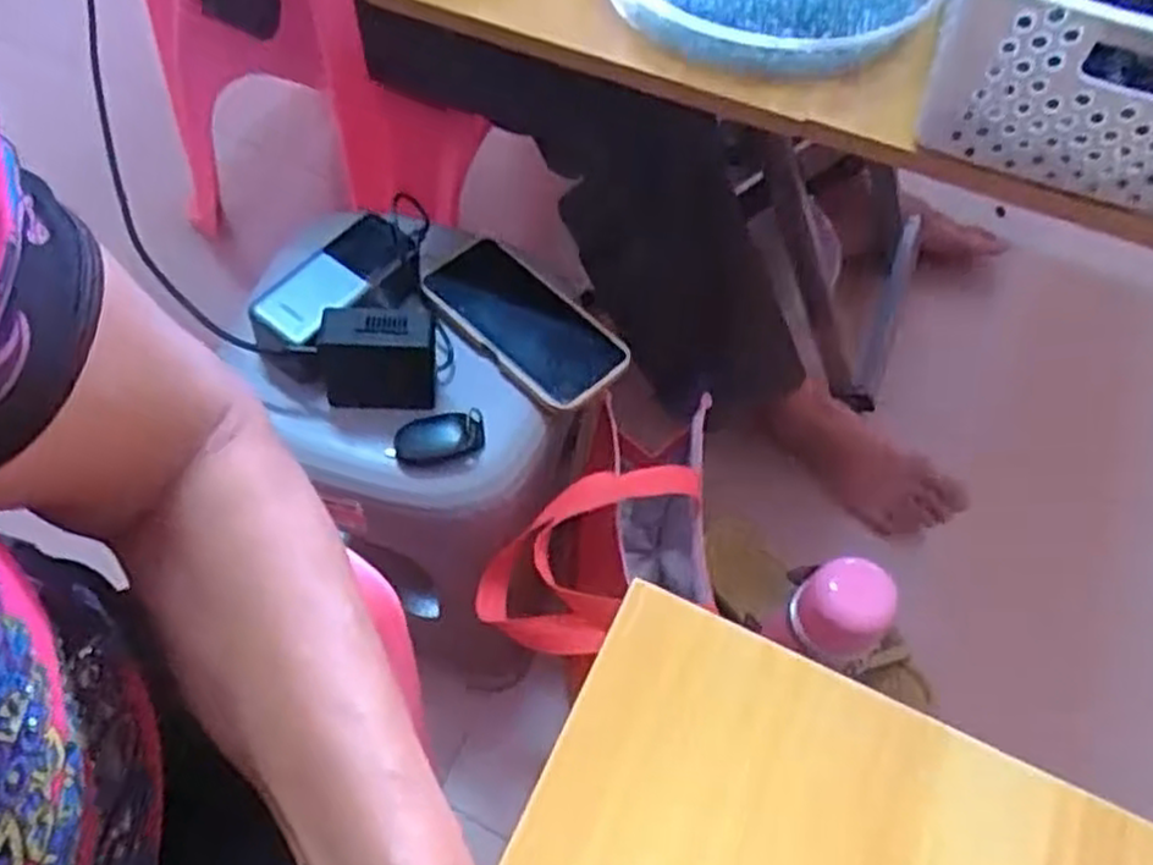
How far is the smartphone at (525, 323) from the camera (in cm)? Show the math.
Edges: (446, 260), (604, 389)
Physical size across the line of sight ≈ 15.6 cm
Size in the image = sqrt((604 - 446)^2 + (389 - 260)^2) = 204 px
Focal length ≈ 900 px
Depth = focal length * physical size / size in the image = 900 * 15.6 / 204 = 68.8 cm
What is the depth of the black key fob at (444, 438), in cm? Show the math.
Edges: (392, 448), (484, 429)
Physical size across the line of sight ≈ 6.7 cm
Size in the image = sqrt((484 - 392)^2 + (448 - 429)^2) = 94 px
Depth = focal length * physical size / size in the image = 900 * 6.7 / 94 = 64.1 cm
